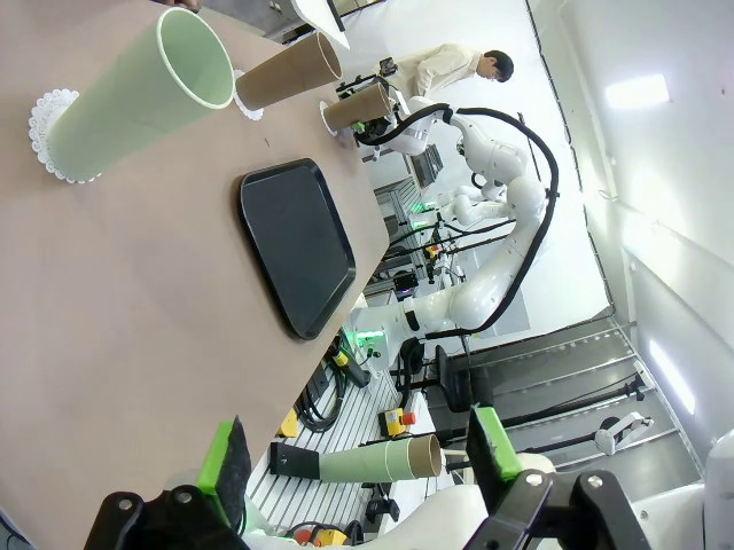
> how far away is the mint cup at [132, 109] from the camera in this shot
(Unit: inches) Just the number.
9.4
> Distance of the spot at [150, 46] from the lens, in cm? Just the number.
20.6
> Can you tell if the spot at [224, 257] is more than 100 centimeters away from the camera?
No
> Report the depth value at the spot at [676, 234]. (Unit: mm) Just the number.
2475
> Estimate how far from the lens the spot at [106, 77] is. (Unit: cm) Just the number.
22.9
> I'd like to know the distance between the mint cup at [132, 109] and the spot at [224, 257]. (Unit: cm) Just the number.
26.3
